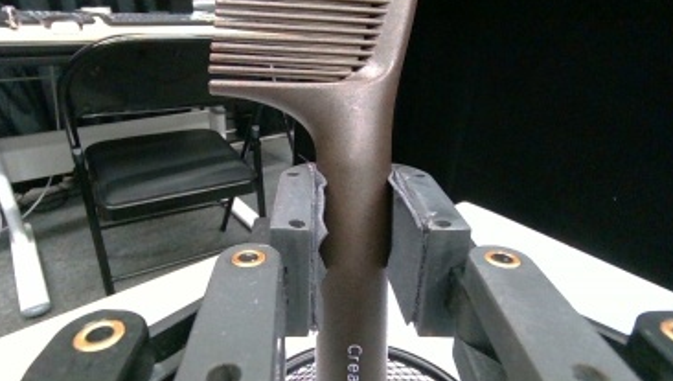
Pick the farther one: the brown comb @ [353, 162] or the black folding chair @ [157, 151]. the black folding chair
Can you tell me whether point [100, 122] or point [537, 245] is closer to the camera? point [537, 245]
Checking: how far is point [24, 297] from my camera right now? Roughly is fine. Spell it out. one thousand eighty-eight millimetres
Point [179, 221] vs point [433, 122], which is nearer the lens? point [433, 122]
What's the camera's distance to point [324, 69]? Roughly is fine. Spell it out. ninety-nine millimetres
The black folding chair @ [157, 151] and point [100, 122]: distance? Roughly is fine. Spell it out. four hundred seventy-three millimetres
